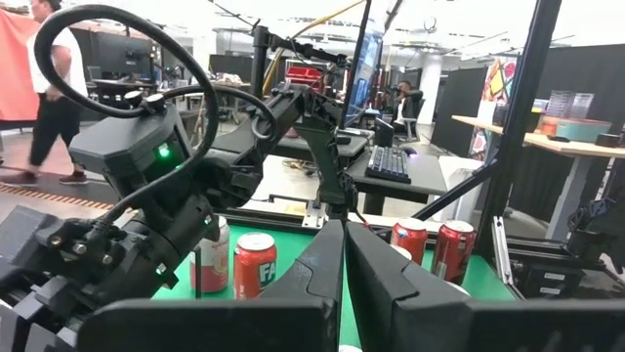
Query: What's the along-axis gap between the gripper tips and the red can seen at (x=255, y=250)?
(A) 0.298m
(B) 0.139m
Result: A
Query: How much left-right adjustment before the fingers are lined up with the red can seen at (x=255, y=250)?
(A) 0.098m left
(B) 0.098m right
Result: A
